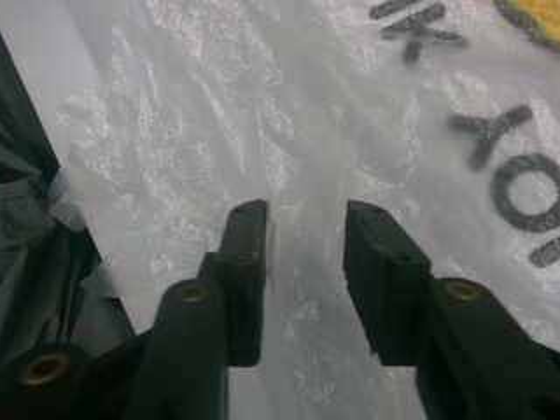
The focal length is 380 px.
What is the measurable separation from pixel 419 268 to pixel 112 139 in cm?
11.3

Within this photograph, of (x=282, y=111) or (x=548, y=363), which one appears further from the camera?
(x=282, y=111)

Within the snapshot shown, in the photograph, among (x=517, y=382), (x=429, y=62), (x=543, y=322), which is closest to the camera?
(x=517, y=382)

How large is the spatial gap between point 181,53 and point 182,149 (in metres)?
0.039

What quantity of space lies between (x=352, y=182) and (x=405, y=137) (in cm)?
2.5

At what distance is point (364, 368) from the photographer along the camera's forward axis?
0.386 ft

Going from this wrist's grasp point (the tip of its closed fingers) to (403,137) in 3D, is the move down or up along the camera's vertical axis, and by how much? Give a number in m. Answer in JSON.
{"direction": "up", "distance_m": 0.032}

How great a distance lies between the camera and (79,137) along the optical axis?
0.448 ft

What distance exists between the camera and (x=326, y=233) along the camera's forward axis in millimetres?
127

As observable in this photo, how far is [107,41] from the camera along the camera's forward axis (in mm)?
146

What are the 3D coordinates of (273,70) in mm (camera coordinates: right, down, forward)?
(-2, -52, 141)

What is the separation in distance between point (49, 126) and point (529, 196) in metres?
0.171

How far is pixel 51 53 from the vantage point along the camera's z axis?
0.477 feet

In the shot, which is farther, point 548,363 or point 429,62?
point 429,62

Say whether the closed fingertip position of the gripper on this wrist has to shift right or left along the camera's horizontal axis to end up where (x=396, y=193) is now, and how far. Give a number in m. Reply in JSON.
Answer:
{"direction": "right", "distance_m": 0.033}

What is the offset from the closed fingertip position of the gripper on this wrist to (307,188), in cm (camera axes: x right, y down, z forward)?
(0.3, -1.4, 1.8)

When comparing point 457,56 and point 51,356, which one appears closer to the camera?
point 51,356

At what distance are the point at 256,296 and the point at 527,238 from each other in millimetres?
99

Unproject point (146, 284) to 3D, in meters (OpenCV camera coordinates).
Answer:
(-0.042, 0.023, 0.117)

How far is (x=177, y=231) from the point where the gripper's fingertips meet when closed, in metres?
0.039

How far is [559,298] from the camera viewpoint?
0.121m

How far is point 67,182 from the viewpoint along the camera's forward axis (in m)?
0.133

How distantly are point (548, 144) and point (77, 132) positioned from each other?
166 mm

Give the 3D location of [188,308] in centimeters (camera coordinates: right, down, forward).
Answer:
(-1.6, 1.7, 6.6)

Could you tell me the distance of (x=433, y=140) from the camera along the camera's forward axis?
133mm

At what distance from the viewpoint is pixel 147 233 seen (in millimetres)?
130

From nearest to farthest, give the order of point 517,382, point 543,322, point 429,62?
point 517,382
point 543,322
point 429,62
